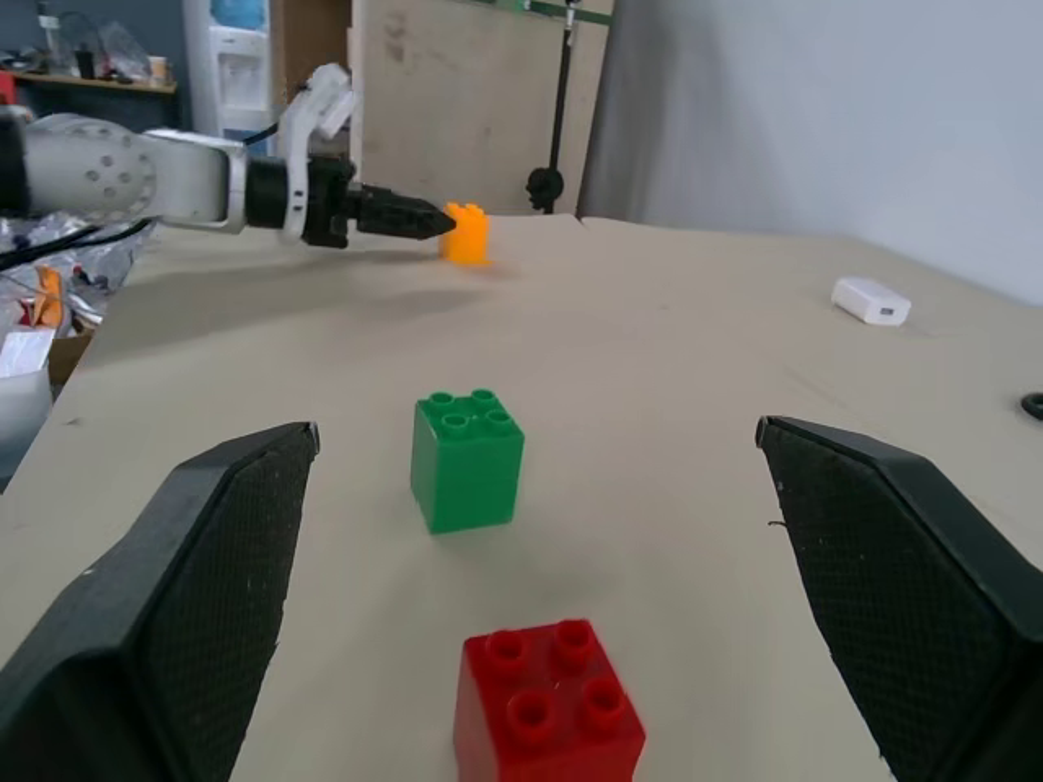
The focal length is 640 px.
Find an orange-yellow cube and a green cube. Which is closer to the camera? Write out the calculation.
Orange-yellow cube: pixel (465, 245), depth ≈ 51.3 cm
Green cube: pixel (468, 443), depth ≈ 21.9 cm
Compare the depths: 21.9 < 51.3
Closer to the camera: green cube
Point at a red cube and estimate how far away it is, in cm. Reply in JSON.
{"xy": [545, 712], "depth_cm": 12.9}
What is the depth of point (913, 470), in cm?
7.5
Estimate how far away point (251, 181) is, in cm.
40.6
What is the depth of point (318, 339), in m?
0.36
